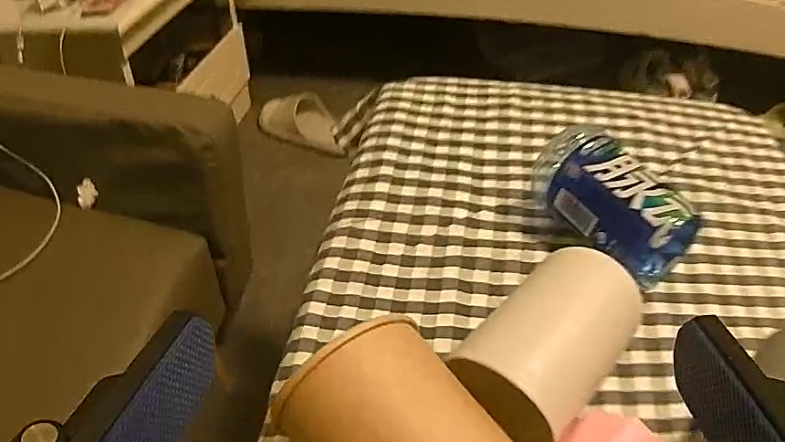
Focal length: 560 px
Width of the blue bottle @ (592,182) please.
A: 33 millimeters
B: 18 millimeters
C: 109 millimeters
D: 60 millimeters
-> D
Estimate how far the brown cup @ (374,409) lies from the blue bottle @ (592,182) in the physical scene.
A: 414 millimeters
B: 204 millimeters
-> B
